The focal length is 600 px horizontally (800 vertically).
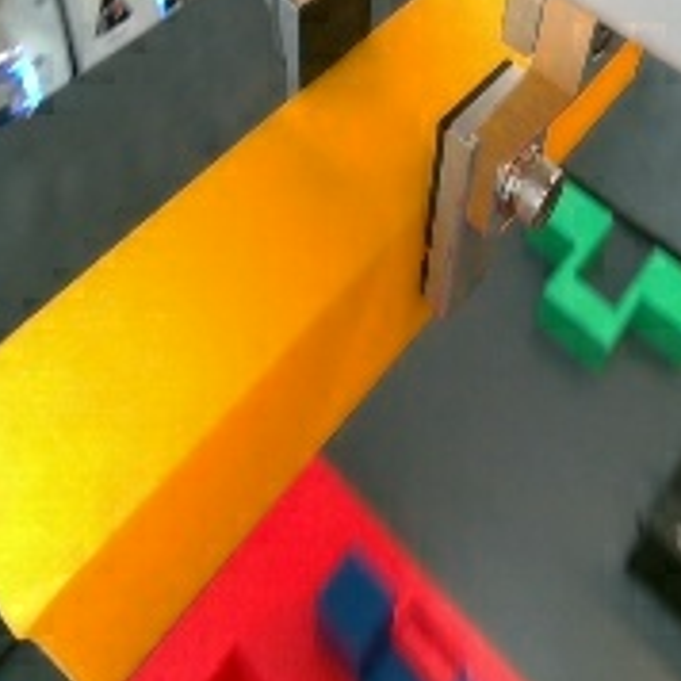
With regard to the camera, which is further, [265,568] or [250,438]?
[265,568]

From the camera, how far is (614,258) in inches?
21.39

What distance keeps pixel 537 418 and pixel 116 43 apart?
43.6cm

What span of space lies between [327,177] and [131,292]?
0.047 meters

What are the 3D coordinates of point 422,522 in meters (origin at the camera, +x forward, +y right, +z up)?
(0.430, 0.059, -0.098)

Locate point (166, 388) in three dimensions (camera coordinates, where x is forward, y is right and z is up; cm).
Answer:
(11.2, -3.2, -0.7)

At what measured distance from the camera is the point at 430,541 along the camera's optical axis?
42.3cm

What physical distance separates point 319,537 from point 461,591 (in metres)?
0.110

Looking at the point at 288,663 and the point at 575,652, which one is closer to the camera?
the point at 288,663

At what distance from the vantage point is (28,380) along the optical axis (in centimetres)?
11.2

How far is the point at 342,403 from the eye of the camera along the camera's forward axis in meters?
0.147

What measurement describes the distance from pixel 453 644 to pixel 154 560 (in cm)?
26.5

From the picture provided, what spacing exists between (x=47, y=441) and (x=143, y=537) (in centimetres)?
2.1

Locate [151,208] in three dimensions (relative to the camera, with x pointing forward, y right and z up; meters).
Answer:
(0.430, -0.136, 0.071)

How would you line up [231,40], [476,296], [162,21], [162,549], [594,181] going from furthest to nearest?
1. [594,181]
2. [476,296]
3. [231,40]
4. [162,21]
5. [162,549]

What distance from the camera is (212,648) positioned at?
0.338m

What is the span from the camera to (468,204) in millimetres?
126

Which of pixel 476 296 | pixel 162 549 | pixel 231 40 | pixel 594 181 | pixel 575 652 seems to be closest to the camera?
pixel 162 549

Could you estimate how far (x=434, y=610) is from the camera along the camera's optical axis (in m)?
0.348

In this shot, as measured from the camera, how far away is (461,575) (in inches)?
16.21

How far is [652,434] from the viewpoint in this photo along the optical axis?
460 millimetres

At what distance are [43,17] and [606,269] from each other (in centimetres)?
52.4

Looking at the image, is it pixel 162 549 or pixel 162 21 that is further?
pixel 162 21
